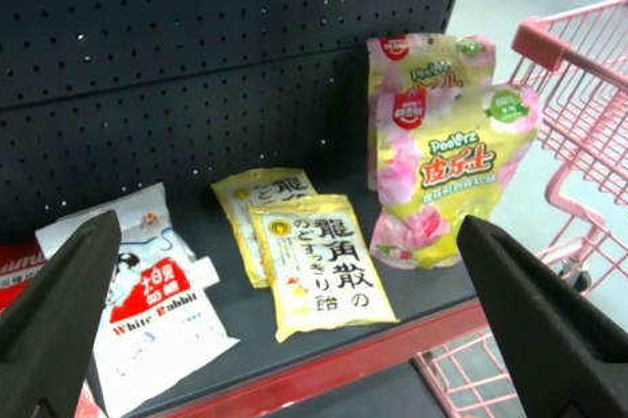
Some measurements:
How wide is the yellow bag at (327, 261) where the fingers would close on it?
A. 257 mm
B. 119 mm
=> B
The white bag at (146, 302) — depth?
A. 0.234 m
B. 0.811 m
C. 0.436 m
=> C
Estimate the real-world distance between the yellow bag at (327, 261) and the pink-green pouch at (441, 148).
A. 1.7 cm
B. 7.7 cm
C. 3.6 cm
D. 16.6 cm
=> D
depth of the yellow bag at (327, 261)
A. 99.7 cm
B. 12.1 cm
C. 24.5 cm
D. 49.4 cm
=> D
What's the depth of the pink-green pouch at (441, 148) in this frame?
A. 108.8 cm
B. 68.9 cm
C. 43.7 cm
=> C
